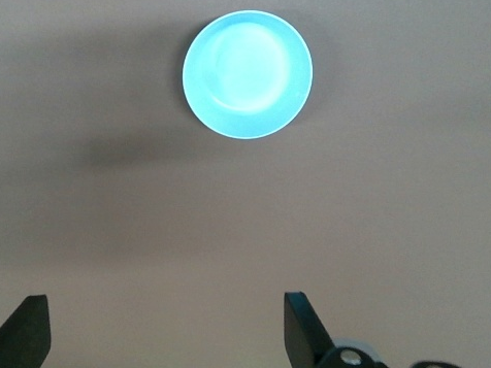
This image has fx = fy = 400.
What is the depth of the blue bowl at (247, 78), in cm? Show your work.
Actual size ~ 12.1 cm
Edges: (201, 120), (293, 29)
Size in pixels = sqrt((293 - 201)**2 + (120 - 29)**2) = 129 px
Distance from the camera = focal length * actual size / size in pixels = 400 * 12.1 / 129 = 37.5 cm
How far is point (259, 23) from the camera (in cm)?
38.3
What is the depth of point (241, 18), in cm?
37.2
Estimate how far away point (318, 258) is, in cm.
48.6
